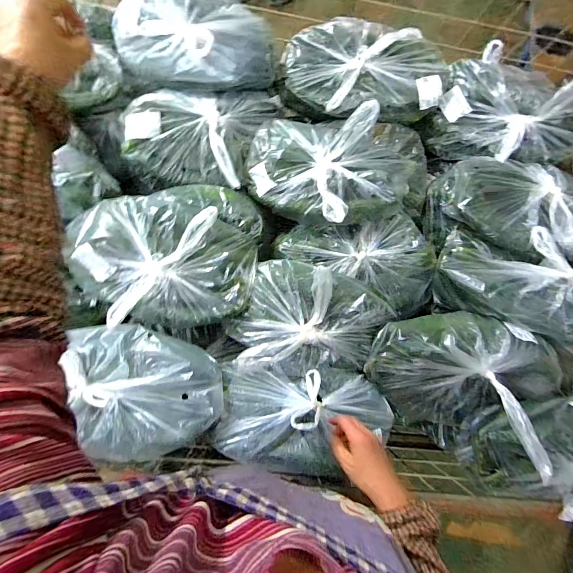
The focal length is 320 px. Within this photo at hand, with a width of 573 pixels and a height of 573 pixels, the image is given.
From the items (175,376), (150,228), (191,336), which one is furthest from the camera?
(191,336)

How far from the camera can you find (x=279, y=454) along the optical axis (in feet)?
1.750

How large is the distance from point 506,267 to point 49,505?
0.732 metres

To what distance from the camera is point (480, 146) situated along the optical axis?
75.1cm

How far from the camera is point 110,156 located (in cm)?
84.1

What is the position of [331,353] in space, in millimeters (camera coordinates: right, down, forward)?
(81, 121, 574)

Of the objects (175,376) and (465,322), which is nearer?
(175,376)

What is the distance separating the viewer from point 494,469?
51.9cm

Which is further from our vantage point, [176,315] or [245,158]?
[245,158]

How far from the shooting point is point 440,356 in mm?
555

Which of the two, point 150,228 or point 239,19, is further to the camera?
point 239,19

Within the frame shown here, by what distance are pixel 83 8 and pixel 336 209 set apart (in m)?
0.758

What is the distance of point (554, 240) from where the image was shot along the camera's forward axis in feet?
1.931

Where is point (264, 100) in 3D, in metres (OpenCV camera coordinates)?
(-0.052, -0.434, 0.746)

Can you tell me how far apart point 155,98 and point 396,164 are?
0.525m

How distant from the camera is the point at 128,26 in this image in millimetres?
679

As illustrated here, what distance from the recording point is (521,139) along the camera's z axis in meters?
0.699

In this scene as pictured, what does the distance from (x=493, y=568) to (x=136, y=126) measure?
1.907m

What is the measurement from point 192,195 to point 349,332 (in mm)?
432

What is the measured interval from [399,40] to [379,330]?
653 millimetres

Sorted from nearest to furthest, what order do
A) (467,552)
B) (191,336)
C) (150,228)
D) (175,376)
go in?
(175,376)
(150,228)
(191,336)
(467,552)

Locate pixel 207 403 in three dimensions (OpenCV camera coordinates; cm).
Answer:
(-13.2, 19.6, 53.3)

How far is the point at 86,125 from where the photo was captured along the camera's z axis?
77.7 cm
